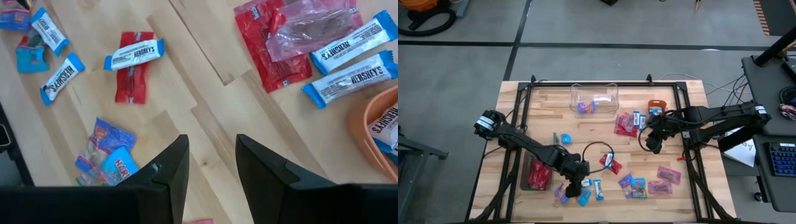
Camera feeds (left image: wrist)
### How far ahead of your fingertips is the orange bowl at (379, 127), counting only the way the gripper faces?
About 94 mm, forward only.

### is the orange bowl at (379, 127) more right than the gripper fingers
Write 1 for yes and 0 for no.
1

